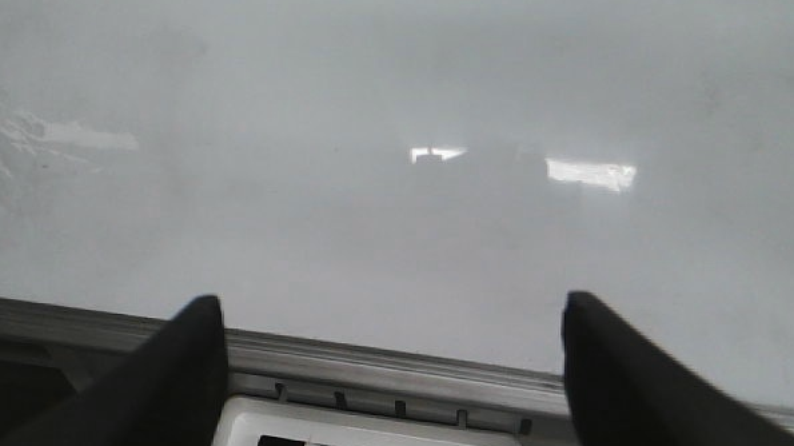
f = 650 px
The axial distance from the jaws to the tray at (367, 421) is 0.244 m.
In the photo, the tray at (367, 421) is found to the left of the gripper.
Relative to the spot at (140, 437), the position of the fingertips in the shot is higher.
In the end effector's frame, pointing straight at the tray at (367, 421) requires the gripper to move down.
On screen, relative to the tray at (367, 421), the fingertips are higher.
